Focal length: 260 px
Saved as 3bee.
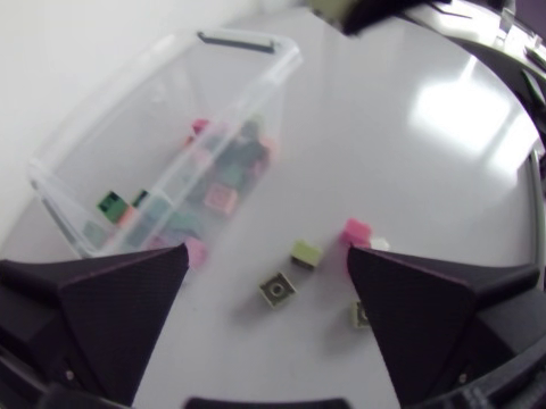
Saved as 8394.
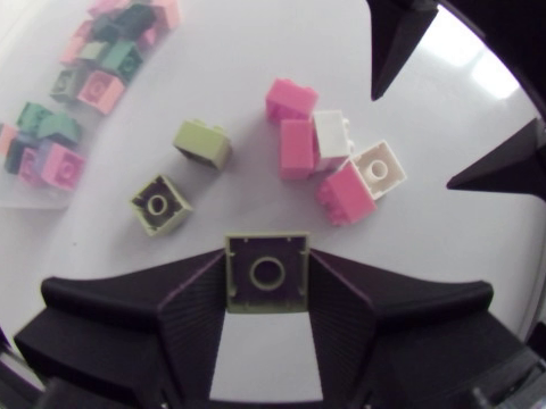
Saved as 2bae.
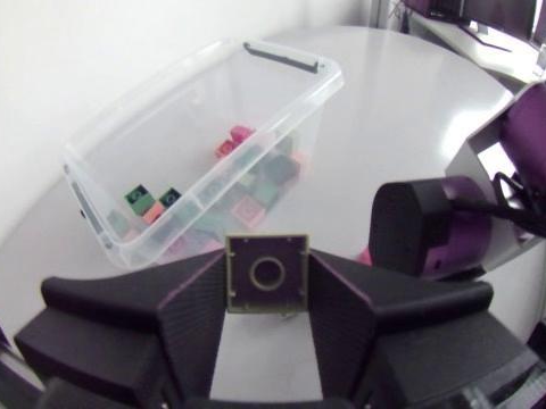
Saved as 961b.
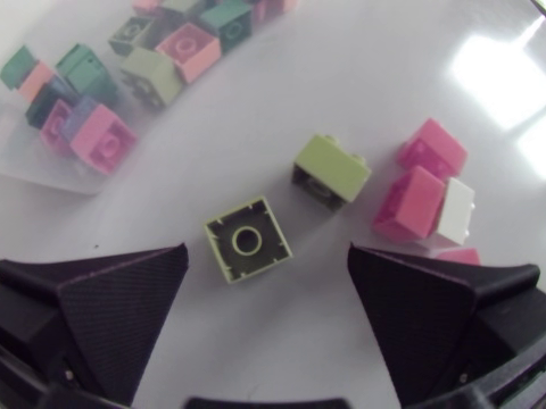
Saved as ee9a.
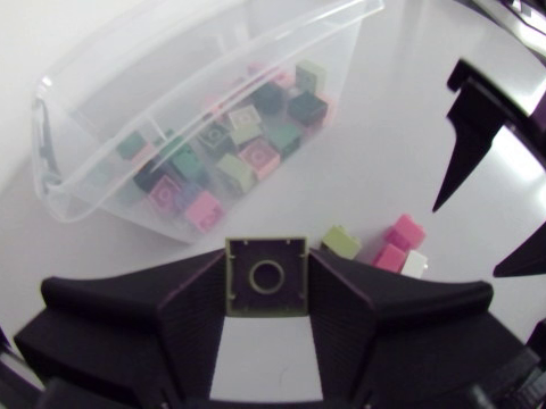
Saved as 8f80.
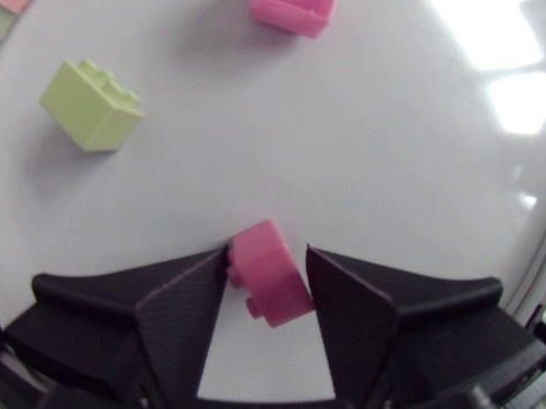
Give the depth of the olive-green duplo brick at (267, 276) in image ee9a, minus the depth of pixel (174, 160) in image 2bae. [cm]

-25.2 cm

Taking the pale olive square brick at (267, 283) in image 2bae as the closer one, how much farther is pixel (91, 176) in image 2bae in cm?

About 14.7 cm

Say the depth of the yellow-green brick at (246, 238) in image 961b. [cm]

About 11.9 cm

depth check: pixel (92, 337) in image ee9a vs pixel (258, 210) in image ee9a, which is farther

Pixel (258, 210) in image ee9a

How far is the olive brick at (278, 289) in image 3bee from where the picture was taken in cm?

About 27.4 cm

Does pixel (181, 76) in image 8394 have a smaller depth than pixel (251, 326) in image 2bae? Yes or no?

Yes

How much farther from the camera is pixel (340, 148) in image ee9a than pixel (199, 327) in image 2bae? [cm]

22.2 cm

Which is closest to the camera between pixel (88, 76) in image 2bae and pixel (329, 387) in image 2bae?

Pixel (329, 387) in image 2bae

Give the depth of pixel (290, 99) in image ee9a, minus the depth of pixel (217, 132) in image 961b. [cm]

3.8 cm

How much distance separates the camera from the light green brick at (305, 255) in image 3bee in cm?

About 27.7 cm

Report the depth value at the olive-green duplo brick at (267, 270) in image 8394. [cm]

About 9.9 cm

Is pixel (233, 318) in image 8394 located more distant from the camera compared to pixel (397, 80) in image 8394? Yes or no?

No

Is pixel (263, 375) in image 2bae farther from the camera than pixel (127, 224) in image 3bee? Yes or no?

Yes

